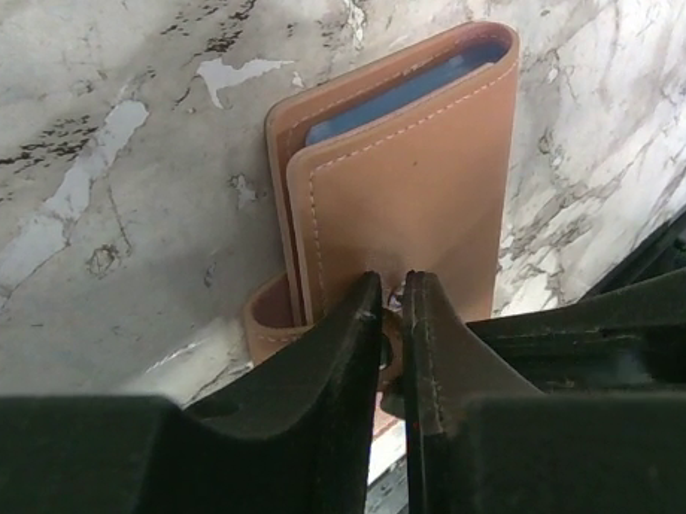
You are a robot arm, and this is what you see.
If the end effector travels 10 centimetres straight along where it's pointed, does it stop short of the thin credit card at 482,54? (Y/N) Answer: N
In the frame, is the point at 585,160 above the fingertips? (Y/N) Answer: Y.
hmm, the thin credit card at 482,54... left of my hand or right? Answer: Going by the photo, right.
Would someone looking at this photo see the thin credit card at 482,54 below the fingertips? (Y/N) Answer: N.
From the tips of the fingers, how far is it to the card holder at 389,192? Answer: I estimate 22 millimetres.
